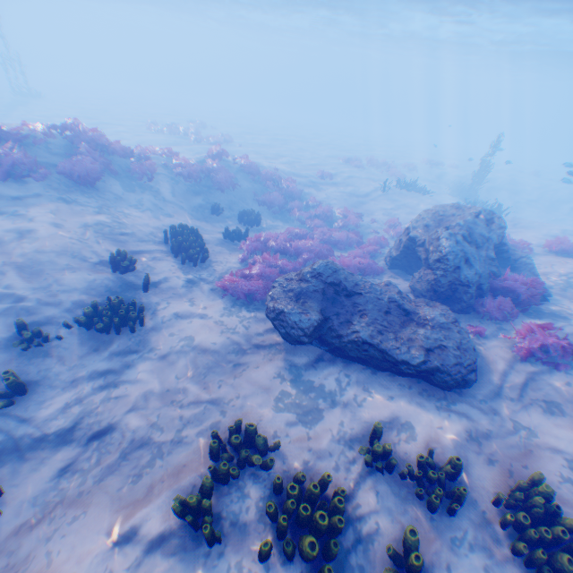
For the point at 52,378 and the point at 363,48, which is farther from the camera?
the point at 363,48

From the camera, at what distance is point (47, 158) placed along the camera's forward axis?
35.2ft

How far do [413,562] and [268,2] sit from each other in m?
47.5

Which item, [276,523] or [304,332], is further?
[304,332]

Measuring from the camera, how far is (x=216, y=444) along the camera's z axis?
4.93m

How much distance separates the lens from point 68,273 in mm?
7645

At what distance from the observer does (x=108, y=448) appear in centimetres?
521

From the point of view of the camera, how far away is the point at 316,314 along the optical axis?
6.87m

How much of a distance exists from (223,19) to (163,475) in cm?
6607

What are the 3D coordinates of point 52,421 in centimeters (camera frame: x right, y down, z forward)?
(-454, 261, 556)

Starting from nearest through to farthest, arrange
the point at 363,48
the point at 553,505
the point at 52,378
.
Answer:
the point at 553,505, the point at 52,378, the point at 363,48

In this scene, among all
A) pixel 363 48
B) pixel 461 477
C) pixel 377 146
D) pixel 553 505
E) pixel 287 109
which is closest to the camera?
pixel 553 505

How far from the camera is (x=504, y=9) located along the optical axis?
23.9 metres

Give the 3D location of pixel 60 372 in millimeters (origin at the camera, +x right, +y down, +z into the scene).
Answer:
(-4910, 1877, 6223)

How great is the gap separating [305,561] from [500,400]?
4868mm

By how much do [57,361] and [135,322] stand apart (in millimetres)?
1714

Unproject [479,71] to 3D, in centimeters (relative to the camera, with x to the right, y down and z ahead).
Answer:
(4039, -4507, 5997)

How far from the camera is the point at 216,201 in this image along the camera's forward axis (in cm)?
1517

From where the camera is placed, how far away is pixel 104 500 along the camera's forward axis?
461cm

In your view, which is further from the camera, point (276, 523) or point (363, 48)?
point (363, 48)

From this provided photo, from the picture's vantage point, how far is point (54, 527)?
442cm

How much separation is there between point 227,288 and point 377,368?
5000 mm

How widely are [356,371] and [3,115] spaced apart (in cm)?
3460
